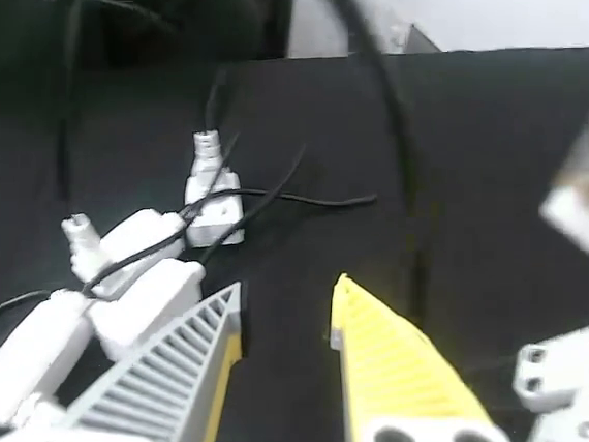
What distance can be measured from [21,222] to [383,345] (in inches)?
9.82

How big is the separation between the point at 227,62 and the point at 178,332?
0.398m

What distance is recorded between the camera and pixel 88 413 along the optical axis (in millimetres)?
79

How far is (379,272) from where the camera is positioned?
10.51 inches

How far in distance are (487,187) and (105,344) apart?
257 mm

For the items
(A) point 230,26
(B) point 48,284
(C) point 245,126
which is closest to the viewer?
(B) point 48,284

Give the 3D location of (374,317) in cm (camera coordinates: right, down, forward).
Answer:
(1.8, 2.2, 10.8)

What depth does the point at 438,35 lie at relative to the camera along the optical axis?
1.100 metres

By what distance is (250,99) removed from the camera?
14.99 inches

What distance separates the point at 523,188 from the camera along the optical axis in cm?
32.8

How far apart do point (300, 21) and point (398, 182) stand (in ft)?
4.125

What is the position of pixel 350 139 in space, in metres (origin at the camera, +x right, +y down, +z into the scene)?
(0.042, -0.061, 0.353)

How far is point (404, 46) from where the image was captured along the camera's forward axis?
122.0cm

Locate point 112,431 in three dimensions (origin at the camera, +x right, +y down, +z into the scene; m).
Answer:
(-0.030, 0.034, 0.077)

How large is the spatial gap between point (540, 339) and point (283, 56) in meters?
1.360

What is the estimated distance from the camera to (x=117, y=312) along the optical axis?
0.206 metres

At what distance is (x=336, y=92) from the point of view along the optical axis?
398mm

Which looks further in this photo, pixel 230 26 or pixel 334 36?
pixel 334 36

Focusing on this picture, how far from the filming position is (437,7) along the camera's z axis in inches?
42.66

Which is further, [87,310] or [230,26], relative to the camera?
[230,26]

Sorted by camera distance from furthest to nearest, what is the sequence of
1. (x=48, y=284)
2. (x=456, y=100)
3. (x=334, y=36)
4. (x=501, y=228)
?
(x=334, y=36) → (x=456, y=100) → (x=501, y=228) → (x=48, y=284)

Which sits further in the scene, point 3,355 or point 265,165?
point 265,165

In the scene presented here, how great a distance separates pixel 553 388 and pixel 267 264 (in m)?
0.162
